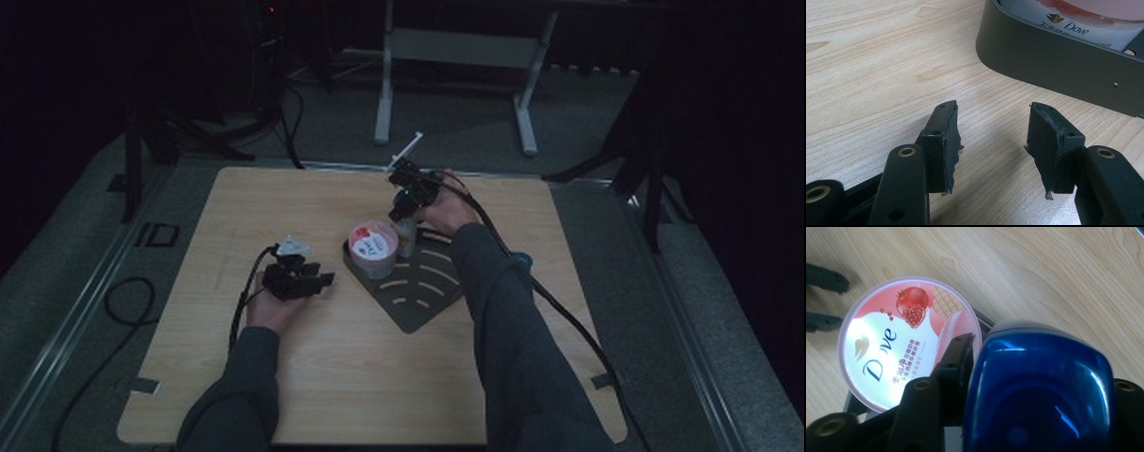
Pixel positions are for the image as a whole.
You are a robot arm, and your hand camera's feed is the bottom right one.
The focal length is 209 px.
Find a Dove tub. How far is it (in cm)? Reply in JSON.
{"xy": [909, 342], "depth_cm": 13.9}
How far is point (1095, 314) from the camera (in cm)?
22.1
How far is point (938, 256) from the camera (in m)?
0.222
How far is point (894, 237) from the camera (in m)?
0.223
